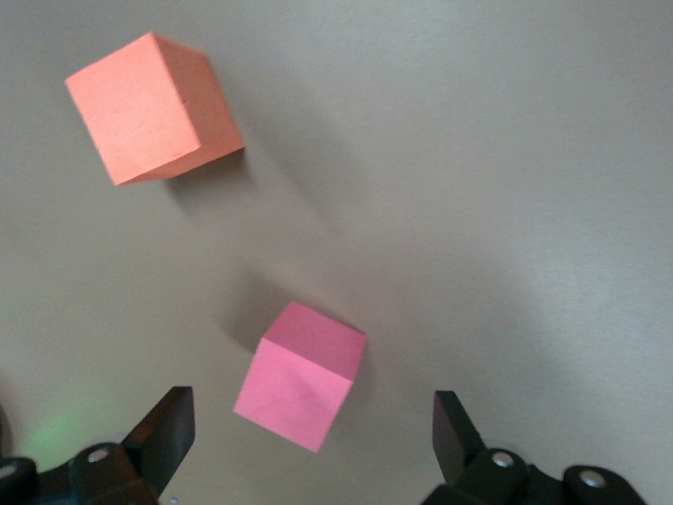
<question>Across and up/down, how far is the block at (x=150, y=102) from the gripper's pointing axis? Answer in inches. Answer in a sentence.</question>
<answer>The alignment correction needed for the block at (x=150, y=102) in the gripper frame is 3.5 in to the left and 5.4 in up.</answer>
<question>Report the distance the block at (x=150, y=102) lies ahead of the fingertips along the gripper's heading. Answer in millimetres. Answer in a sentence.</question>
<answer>The block at (x=150, y=102) lies ahead of the gripper tips, along the gripper axis, by 59 mm.</answer>
